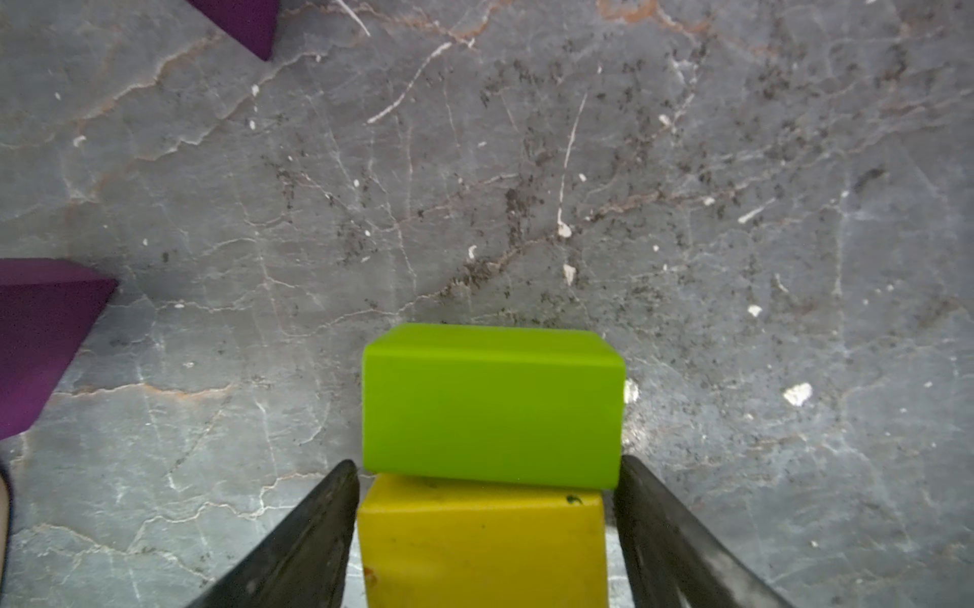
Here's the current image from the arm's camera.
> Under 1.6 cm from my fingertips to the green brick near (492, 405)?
no
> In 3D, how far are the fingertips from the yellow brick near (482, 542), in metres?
around 0.021 m
